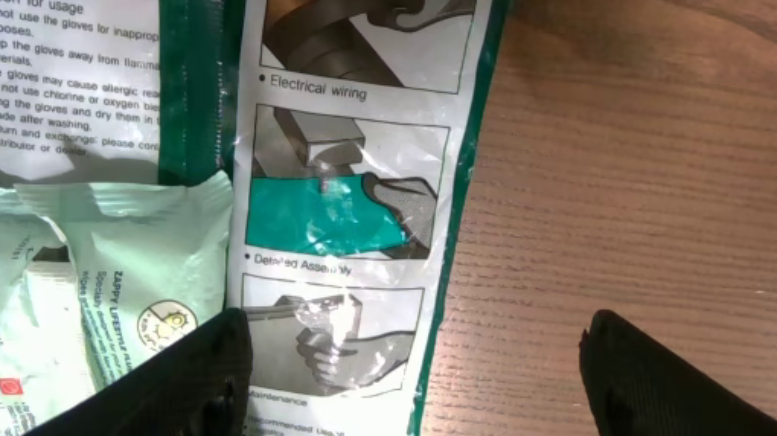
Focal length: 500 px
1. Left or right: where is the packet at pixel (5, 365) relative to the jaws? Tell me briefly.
Left, as far as I can tell.
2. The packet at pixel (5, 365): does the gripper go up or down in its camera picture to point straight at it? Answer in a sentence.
Shift down, then it points at the packet at pixel (5, 365).
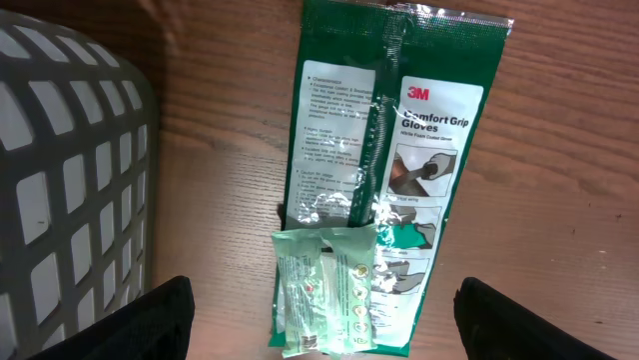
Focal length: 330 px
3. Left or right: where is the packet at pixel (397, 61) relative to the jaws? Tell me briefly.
Right, as far as I can tell.
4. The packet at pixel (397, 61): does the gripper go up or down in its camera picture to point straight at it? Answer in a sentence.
Shift up, then it points at the packet at pixel (397, 61).
